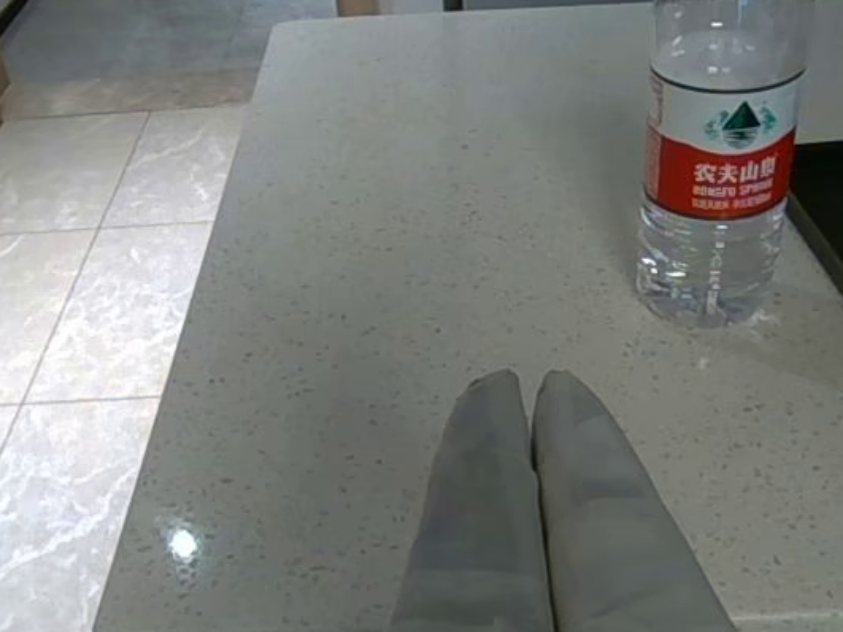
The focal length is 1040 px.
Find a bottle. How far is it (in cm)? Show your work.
Position in the image: (729, 43)
Opposite edges: (651, 96), (795, 106)
Span in pixels = sqrt((795 - 651)^2 + (106 - 96)^2) = 144 px
Physical span ≈ 6.1 cm
Distance = focal length * physical span / span in pixels = 1040 * 6.1 / 144 = 44.1 cm
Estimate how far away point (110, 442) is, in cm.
181.5
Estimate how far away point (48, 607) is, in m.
1.535
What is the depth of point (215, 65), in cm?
307.7
